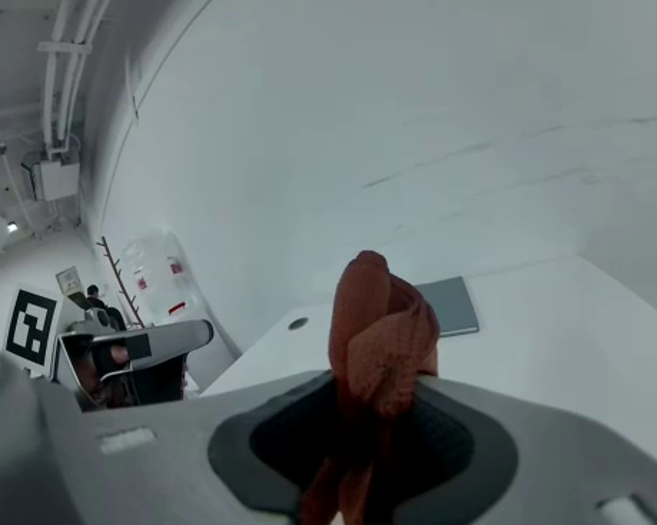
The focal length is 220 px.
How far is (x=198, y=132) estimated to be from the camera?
818mm

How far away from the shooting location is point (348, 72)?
1.575 ft

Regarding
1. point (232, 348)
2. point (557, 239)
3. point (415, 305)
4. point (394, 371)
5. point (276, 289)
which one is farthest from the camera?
point (232, 348)

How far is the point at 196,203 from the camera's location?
0.96 metres

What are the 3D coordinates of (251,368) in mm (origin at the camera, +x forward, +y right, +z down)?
(523, -207, 273)

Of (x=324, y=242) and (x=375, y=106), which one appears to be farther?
(x=324, y=242)

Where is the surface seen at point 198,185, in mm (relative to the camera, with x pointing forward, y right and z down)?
(916, -606, -354)

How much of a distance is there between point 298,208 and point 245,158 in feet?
0.96

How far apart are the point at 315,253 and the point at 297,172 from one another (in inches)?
10.54

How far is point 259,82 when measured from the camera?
609mm

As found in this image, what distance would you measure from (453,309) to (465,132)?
41.8cm

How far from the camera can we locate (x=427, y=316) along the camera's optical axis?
0.327 feet

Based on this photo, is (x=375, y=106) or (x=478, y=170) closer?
(x=478, y=170)

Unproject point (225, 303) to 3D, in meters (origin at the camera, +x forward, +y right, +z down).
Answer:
(1.112, -0.555, 0.218)

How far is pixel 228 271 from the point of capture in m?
1.00

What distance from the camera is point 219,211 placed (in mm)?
889

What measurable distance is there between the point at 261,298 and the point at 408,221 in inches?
27.44

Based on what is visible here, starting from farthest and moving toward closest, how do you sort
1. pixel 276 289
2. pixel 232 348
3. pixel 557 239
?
pixel 232 348
pixel 276 289
pixel 557 239

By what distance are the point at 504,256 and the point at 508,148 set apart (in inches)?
10.69

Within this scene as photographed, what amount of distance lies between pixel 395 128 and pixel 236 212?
657 mm

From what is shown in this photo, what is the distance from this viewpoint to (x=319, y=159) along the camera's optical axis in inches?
23.81

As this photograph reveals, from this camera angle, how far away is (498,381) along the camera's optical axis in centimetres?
22.6

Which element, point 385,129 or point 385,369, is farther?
point 385,129
